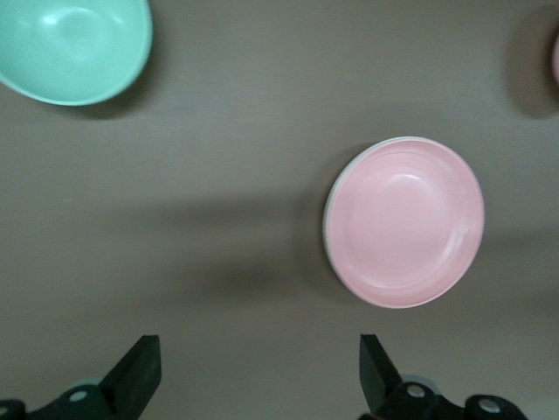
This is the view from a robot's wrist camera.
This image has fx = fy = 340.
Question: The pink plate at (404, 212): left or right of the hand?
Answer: Hmm, right.

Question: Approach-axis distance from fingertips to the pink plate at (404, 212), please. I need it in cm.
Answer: 24.9 centimetres forward.

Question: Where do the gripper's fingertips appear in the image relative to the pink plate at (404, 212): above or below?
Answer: The gripper's fingertips appear below the pink plate at (404, 212) in the image.

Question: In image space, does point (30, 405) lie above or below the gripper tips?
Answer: In the camera image, point (30, 405) is below the gripper tips.

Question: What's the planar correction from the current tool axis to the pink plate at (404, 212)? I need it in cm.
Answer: Move 15.8 centimetres right and 4.3 centimetres up.

